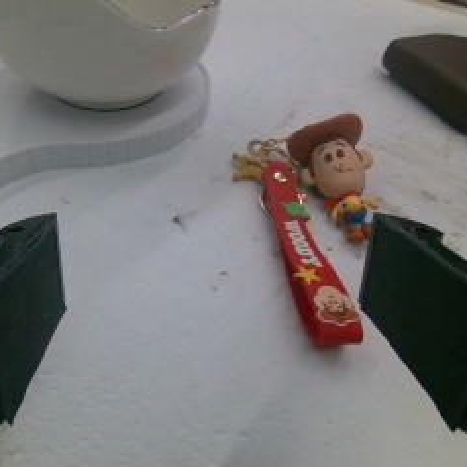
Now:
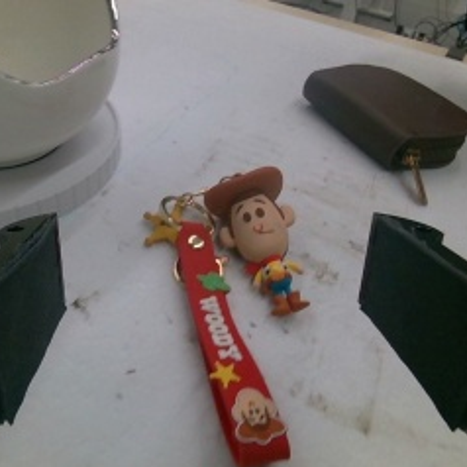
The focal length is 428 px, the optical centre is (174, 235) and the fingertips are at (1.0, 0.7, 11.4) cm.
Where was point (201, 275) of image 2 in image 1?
[284, 203]
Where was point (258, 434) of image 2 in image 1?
[336, 318]
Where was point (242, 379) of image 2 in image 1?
[322, 280]
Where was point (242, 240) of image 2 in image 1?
[322, 178]
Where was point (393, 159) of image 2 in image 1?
out of view
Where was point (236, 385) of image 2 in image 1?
[317, 283]
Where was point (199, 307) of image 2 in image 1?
[283, 226]
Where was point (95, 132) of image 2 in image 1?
[188, 86]
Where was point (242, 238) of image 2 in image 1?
[322, 176]
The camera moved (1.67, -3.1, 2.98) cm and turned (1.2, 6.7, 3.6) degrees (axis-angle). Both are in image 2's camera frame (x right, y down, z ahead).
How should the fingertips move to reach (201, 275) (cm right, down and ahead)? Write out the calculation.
Match in image 1: (284, 203)
Lens distortion: small
With the camera's turn undone = (284, 203) rotated by (-1.2, -6.7, -3.6) degrees = (230, 207)
Disparity in y = 207 - 275 = -68 px
Pixels from centre = 207 - 235 = -28 px
Depth = (focal length * move down - pixels from centre * move ahead) / disparity = (428 * (-3.1) - (-28) * 2.98) / (-68) = (-1326.8 - (-83.44)) / (-68) = -1243.36 / (-68) = 18.3 cm
Right of the camera = (x - centre x) * depth / focal length = (201 - 174) * 18.3 / 428 = 1.2 cm
Down from the camera = (y - centre y) * depth / focal length = (275 - 235) * 18.3 / 428 = 1.7 cm
From the fingertips = (right, down, depth) - fingertips = (1.2, 1.7, 18.3) - (1.0, 0.7, 11.4) = (0.2, 1.0, 6.9) cm
Between the fingers? no
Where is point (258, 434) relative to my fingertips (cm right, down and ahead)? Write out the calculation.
Match in image 1: (336, 318)
Lens distortion: small
With the camera's turn undone = (336, 318) rotated by (-1.2, -6.7, -3.6) degrees = (286, 316)
Disparity in y = 316 - 434 = -118 px
Pixels from centre = 316 - 235 = 81 px
Depth = (focal length * move down - pixels from centre * move ahead) / disparity = (428 * (-3.1) - 81 * 2.98) / (-118) = (-1326.8 - 241.38) / (-118) = -1568.18 / (-118) = 13.3 cm
Right of the camera = (x - centre x) * depth / focal length = (258 - 174) * 13.3 / 428 = 2.6 cm
Down from the camera = (y - centre y) * depth / focal length = (434 - 235) * 13.3 / 428 = 6.2 cm
From the fingertips = (right, down, depth) - fingertips = (2.6, 6.2, 13.3) - (1.0, 0.7, 11.4) = (1.6, 5.5, 1.9) cm
Between the fingers? no
